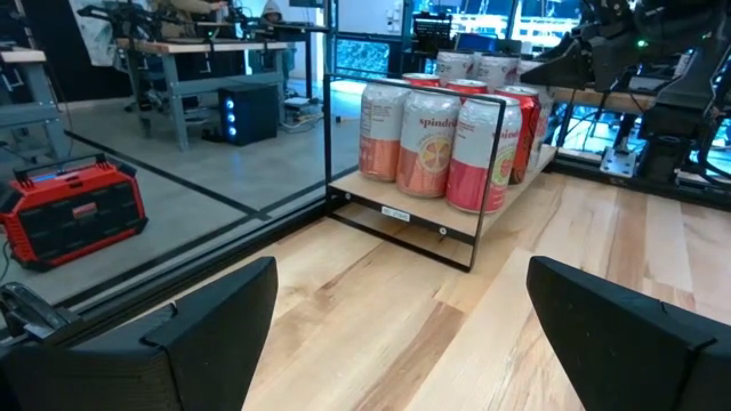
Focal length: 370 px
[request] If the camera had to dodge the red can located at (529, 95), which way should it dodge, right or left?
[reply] left
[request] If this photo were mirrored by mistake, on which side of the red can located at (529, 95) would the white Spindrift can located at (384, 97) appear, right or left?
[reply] right
